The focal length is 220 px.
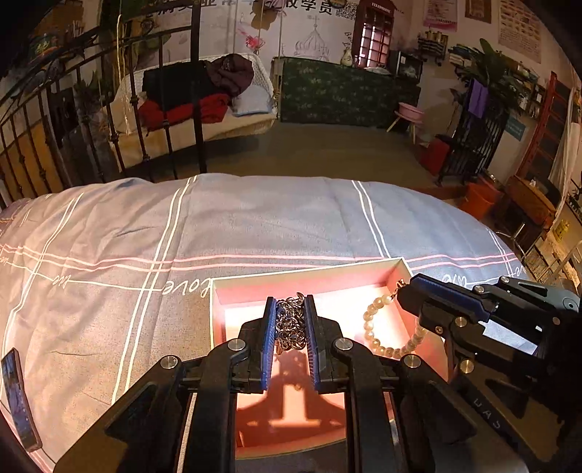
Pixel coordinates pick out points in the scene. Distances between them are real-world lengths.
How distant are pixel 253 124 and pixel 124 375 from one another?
1.357m

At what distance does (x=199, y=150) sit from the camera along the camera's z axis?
77.5 cm

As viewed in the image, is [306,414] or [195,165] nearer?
[306,414]

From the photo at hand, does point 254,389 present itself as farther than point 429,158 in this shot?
No

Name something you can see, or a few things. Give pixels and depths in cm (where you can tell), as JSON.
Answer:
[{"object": "open box", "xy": [309, 277], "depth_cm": 21.3}, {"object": "chain", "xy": [290, 324]}]

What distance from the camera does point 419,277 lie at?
4.97 inches

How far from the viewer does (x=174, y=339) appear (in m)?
0.195

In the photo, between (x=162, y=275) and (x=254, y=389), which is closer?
(x=254, y=389)

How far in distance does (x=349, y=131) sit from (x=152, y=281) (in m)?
2.417

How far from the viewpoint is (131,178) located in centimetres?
41.2

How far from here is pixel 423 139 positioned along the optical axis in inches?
90.73

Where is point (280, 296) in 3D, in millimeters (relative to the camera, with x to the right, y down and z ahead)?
(-11, 53, 227)

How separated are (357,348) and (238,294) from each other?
0.510ft

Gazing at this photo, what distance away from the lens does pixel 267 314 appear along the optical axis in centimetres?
10.2

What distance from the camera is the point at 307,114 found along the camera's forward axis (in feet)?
6.855

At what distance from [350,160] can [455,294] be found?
173.1 centimetres

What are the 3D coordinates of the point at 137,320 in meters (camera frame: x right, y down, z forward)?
(-0.179, 0.087, 0.205)

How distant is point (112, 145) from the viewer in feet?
3.021
